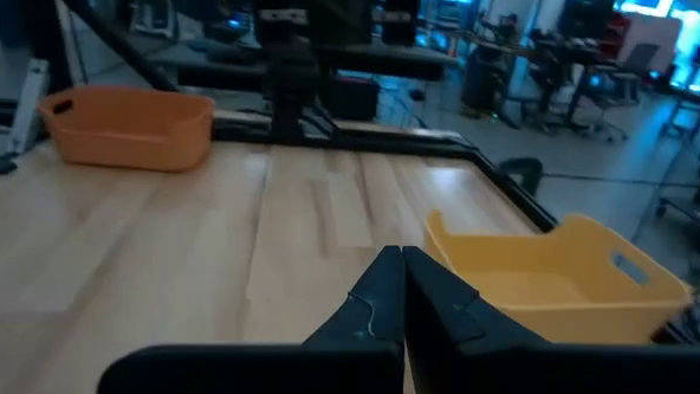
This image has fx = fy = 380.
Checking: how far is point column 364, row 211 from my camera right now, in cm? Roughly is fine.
52 centimetres

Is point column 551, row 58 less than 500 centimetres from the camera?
Yep

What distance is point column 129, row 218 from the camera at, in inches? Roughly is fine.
17 inches

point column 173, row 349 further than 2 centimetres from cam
Yep

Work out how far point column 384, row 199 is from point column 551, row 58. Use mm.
4508 millimetres

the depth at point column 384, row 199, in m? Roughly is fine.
0.56 metres

